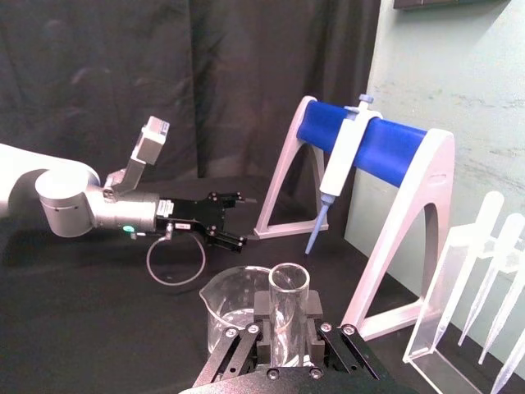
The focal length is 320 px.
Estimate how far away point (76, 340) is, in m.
0.387
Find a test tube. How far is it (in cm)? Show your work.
Pixel: (289, 278)
Edge pixels: (270, 314), (306, 314)
Span in the image = 306 - 270 = 36 px
Real span ≈ 1.6 cm
Depth = focal length * real span / span in the image = 320 * 1.6 / 36 = 14.2 cm
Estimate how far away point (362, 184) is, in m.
1.016
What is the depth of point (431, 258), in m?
0.427
